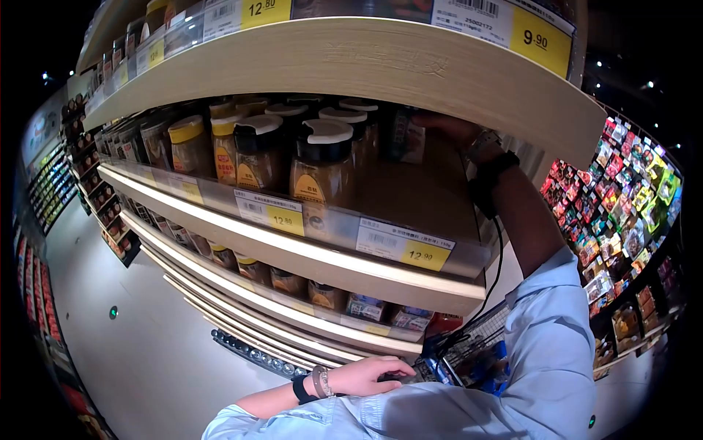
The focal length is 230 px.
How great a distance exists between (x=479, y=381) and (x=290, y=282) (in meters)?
0.609

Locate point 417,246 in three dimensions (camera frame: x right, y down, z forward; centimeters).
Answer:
(5.0, 2.3, 17.8)

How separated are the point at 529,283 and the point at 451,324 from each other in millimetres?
808

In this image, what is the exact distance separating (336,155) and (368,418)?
305mm

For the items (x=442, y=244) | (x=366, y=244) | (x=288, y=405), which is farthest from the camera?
(x=288, y=405)

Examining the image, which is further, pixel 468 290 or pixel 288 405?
pixel 288 405

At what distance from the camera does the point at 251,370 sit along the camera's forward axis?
1014 millimetres

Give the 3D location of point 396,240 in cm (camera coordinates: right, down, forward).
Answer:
(3.3, 1.8, 17.9)

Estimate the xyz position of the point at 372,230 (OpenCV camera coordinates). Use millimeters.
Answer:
(14, 10, 180)

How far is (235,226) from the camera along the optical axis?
0.214 m

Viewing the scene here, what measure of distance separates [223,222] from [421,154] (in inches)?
11.16

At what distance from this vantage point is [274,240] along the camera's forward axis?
0.204m

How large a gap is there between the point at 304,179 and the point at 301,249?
6.5cm

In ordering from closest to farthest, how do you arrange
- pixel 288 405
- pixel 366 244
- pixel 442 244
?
pixel 442 244 → pixel 366 244 → pixel 288 405

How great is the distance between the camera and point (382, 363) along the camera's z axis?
0.291m

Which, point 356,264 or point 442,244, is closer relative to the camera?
point 442,244

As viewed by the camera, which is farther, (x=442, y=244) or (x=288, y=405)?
(x=288, y=405)

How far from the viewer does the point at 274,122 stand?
175 mm

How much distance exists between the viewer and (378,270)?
189 mm

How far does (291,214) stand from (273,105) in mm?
139

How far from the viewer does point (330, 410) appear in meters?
0.212

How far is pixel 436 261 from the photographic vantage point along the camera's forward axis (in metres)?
0.181

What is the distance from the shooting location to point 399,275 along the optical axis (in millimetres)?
186
